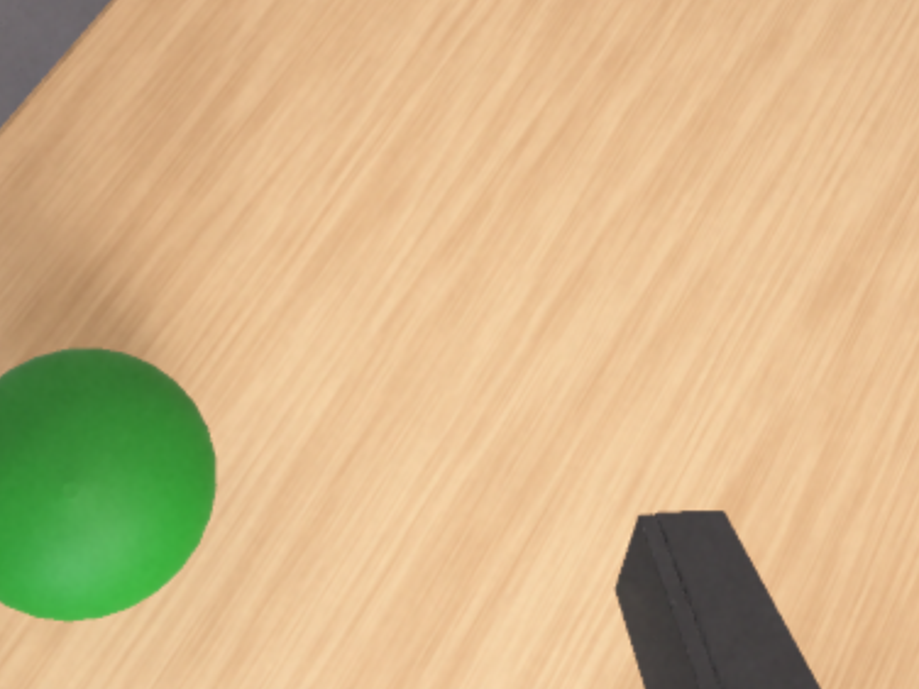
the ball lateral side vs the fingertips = left
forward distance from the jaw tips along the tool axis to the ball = 3.5 centimeters
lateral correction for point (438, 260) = right by 4.1 centimeters
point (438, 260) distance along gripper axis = 12.4 centimeters
